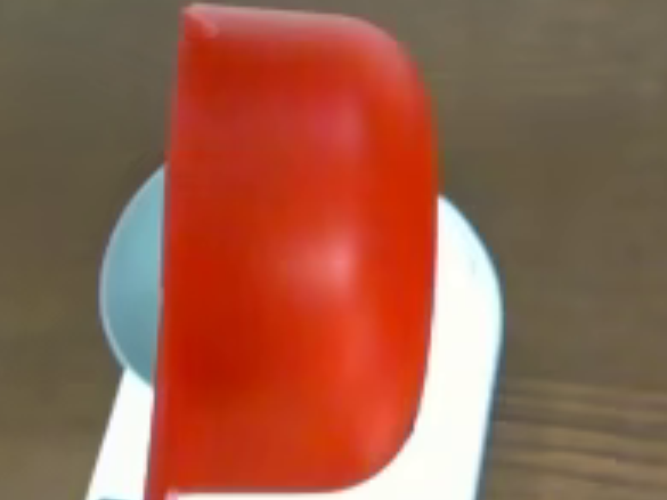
Operator: For this image, determine the depth of point <579, 265>.
1: 46.7 cm 2: 29.0 cm
Robot: 1
Operator: Check which of point <572, 392> and point <83, 210> is farther from the camera.
1: point <572, 392> 2: point <83, 210>
Robot: 2
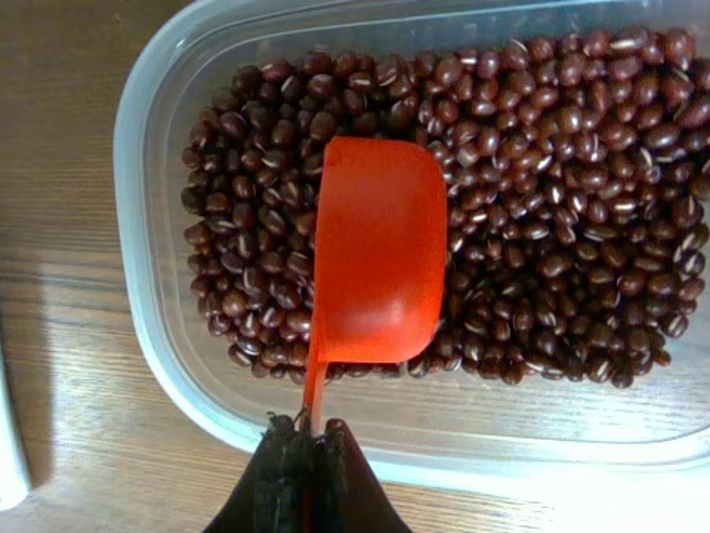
Operator: For this image, determine the depth of point <213, 464>.
1: 12.1 cm 2: 6.6 cm 3: 3.6 cm 4: 22.2 cm
Robot: 4
Operator: Check which of point <230, 228> and point <55, 397> is farther from the camera.
1: point <230, 228> 2: point <55, 397>
Robot: 2
